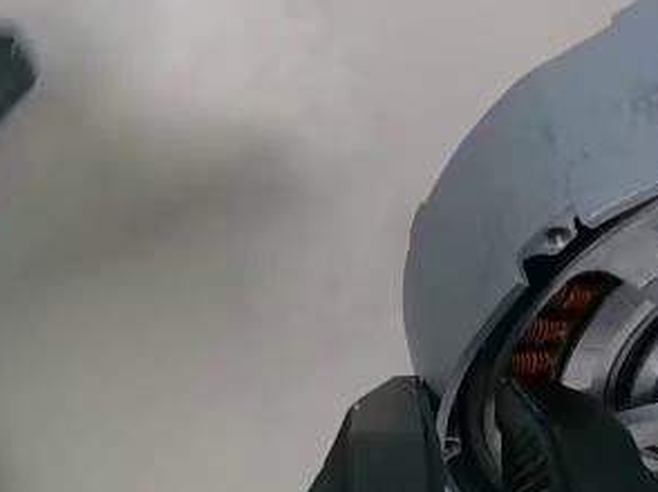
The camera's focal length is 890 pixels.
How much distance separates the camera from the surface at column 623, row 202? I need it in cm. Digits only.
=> 7.4
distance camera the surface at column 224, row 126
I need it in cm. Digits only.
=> 21.4
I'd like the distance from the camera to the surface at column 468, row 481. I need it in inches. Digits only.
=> 4.0
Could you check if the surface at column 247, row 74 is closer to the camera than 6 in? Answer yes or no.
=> No
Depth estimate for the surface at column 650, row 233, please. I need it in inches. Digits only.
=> 3.2
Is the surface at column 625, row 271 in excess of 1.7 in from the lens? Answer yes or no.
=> Yes
